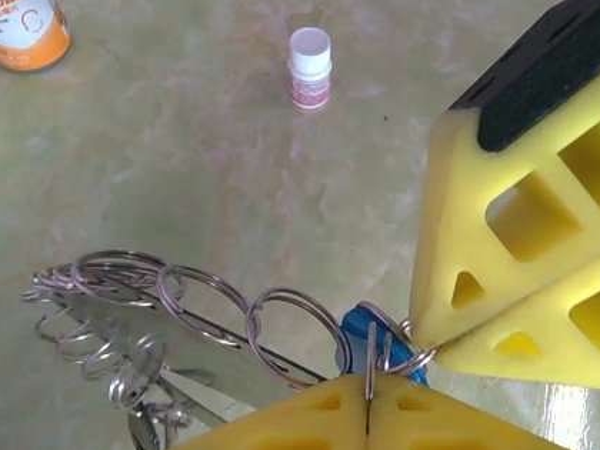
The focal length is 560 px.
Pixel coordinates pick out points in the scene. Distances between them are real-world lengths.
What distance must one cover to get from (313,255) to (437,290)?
0.257 metres

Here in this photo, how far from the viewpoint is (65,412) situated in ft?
0.988

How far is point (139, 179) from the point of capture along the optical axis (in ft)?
1.184

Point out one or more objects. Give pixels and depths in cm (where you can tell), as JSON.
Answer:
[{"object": "blue-headed key", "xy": [360, 327]}, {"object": "small white bottle", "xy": [310, 66], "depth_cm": 34.8}]

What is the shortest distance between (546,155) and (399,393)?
4.1 cm

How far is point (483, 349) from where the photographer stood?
3.26 inches

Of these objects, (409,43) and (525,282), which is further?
(409,43)

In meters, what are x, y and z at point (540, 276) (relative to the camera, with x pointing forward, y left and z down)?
(0.074, -0.033, 0.007)

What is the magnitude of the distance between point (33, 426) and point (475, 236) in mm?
289

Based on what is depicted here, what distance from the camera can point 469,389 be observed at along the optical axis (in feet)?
0.990

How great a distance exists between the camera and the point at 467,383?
11.93 inches

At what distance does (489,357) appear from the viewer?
83mm

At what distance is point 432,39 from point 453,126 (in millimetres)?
374

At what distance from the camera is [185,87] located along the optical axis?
1.291ft

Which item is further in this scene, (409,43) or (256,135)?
(409,43)

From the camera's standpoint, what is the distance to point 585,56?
61 millimetres

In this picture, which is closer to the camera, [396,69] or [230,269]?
[230,269]

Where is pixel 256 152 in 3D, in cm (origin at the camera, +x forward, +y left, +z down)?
(37.0, 2.8, -4.8)
